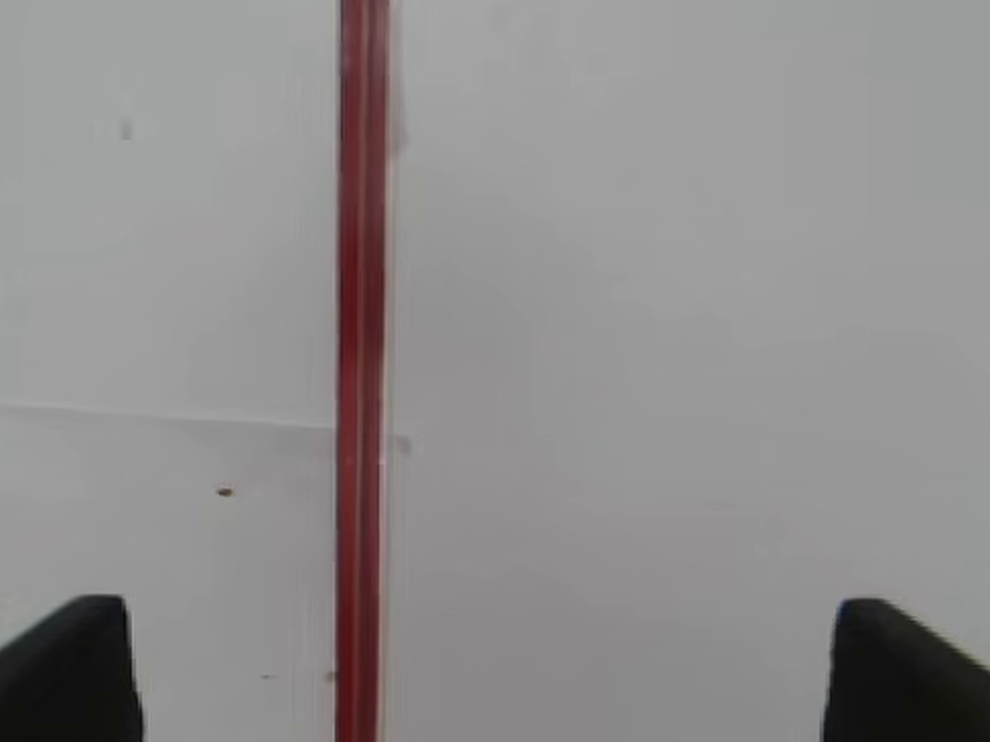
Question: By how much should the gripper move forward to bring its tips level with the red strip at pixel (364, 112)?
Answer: About 0.123 m, forward only.

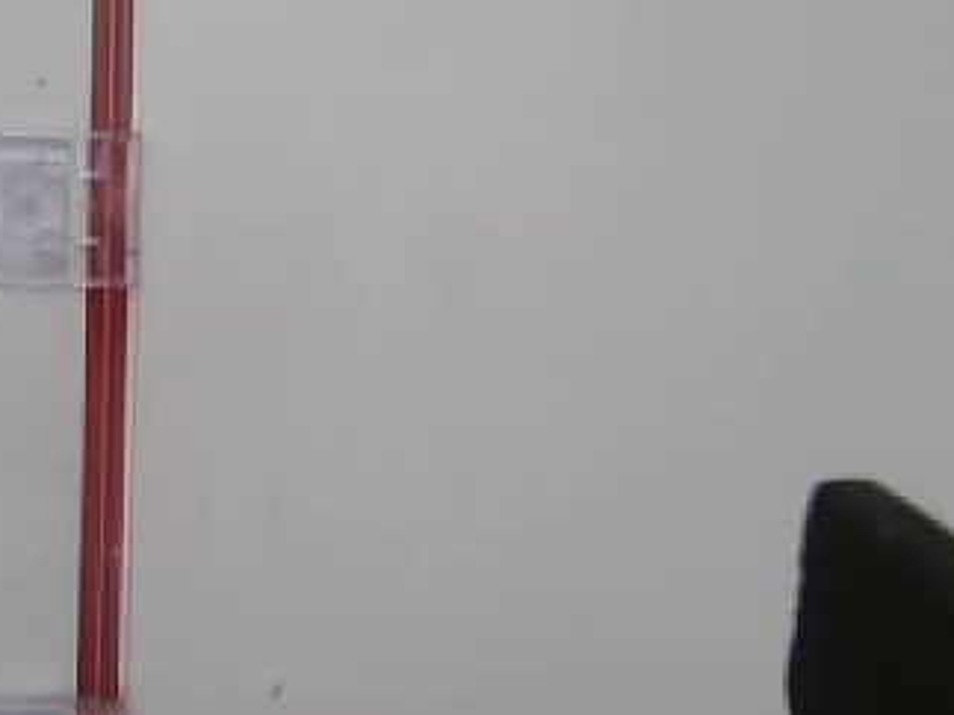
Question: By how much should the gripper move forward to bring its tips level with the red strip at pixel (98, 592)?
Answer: About 0.198 m, forward only.

